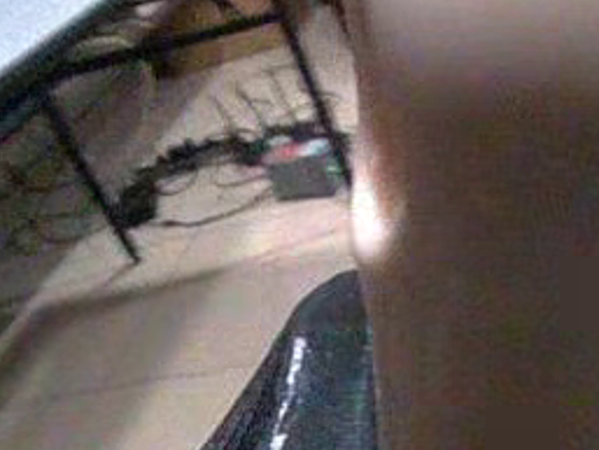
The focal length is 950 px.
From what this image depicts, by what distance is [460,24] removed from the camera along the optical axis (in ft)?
0.172

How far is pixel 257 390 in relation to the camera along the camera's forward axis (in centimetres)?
7.4

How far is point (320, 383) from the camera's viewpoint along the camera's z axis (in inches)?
2.61

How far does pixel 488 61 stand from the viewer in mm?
52

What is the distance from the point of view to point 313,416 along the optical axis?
2.53 inches
